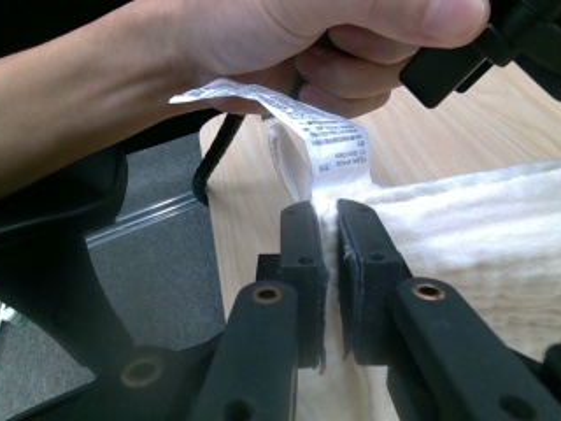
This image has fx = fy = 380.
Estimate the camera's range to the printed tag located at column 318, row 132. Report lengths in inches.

4.6 inches or so.

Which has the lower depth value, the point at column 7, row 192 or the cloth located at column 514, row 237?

The cloth located at column 514, row 237, by the look of it.

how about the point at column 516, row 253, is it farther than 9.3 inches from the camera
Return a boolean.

false

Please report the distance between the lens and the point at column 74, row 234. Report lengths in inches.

10.5 inches from the camera.

